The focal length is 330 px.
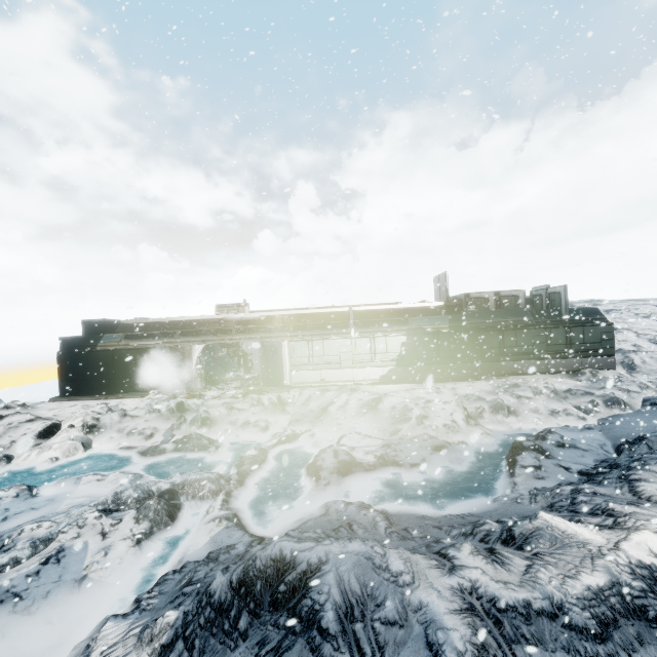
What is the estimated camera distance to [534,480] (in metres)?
9.04

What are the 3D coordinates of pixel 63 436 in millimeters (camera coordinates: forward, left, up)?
(13797, 11145, -4549)

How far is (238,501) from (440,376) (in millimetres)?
13266

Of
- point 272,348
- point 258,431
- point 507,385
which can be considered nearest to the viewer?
point 258,431

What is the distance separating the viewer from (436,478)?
9852 mm

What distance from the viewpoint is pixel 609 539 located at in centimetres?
454

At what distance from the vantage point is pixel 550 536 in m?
4.85

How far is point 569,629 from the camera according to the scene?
3504 mm

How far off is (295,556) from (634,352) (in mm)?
25208

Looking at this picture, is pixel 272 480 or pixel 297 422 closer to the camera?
pixel 272 480

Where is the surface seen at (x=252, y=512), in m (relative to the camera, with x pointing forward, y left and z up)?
(8.59, 2.00, -4.82)

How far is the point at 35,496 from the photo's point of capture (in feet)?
31.7

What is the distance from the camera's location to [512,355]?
1841cm

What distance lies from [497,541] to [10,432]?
18.7 metres

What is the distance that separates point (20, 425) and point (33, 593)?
1203 centimetres

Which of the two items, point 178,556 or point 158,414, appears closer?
point 178,556

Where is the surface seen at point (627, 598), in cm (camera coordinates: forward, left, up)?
(371, -338, -305)

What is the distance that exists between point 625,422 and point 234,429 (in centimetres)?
1557

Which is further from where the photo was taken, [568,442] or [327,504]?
[568,442]

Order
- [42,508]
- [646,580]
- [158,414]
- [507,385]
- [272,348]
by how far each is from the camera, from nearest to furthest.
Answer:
[646,580]
[42,508]
[158,414]
[507,385]
[272,348]

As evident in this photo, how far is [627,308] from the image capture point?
37.5m

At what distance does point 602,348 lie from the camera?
1809 centimetres

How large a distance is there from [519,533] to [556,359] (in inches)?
646
